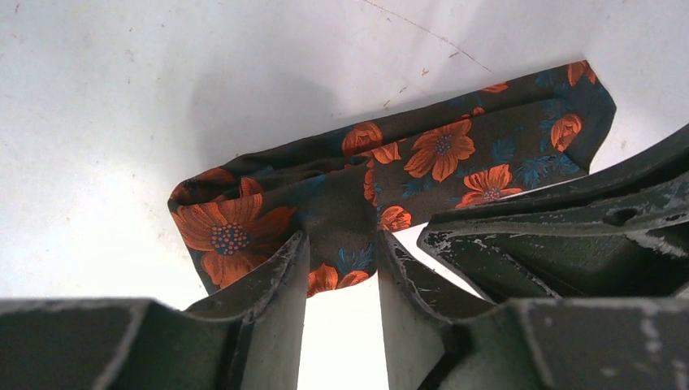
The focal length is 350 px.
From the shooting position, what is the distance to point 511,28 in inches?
7.68

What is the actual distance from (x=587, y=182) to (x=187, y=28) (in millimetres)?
173

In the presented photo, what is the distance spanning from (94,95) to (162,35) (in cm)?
3.6

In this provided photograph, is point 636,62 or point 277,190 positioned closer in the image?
point 277,190

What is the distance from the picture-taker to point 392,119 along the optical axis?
7.22 inches

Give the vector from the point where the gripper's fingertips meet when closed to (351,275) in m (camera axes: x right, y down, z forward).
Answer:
(0.004, 0.018, 0.009)

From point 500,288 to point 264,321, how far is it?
113 mm

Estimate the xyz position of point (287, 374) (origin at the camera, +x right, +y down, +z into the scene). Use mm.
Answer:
(-17, 50, 96)

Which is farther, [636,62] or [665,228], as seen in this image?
[636,62]

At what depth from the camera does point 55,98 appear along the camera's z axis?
13.2 cm

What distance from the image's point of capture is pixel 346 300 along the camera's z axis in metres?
0.220

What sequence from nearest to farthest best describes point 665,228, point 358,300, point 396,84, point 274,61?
1. point 665,228
2. point 274,61
3. point 396,84
4. point 358,300

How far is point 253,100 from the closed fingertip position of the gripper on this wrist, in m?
0.074

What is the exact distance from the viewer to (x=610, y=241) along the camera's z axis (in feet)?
0.378

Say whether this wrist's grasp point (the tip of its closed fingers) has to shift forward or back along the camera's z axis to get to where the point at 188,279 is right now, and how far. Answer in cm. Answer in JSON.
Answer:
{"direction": "forward", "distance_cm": 2.8}

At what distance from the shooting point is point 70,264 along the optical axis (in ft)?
0.505

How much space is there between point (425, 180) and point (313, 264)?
8.2cm

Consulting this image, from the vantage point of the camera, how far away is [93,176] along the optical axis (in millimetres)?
146

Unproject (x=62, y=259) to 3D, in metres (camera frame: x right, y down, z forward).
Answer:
(-0.126, 0.028, 0.152)

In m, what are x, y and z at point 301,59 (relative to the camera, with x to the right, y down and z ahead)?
(-0.021, -0.063, 0.160)

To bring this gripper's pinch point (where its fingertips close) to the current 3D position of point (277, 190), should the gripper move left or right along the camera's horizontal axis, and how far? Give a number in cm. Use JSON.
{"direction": "left", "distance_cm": 2.4}

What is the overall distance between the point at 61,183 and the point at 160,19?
0.256 feet

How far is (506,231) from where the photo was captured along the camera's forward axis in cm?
13.6

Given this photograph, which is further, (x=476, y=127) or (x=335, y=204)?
(x=476, y=127)

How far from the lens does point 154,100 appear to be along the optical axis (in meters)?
0.144

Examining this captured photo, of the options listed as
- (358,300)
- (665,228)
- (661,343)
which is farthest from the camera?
(358,300)
